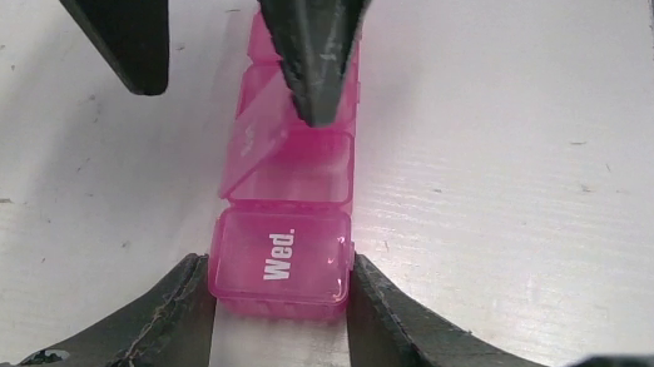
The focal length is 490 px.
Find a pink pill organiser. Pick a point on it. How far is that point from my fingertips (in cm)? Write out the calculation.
Where the fingertips would meet: at (281, 267), depth ≈ 14.9 cm
Pink pill organiser: at (282, 247), depth ≈ 13.6 cm
Ahead = object depth - fingertip depth = 13.6 - 14.9 = -1.3 cm
Right of the fingertips ≈ 0.0 cm
Down from the fingertips ≈ -0.7 cm
Total distance = √(ahead² + right² + down²) = √((-1.3)² + 0.0² + (-0.7)²) = 1.5 cm
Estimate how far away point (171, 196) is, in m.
0.177
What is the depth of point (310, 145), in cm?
15.3
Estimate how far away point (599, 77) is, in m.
0.178
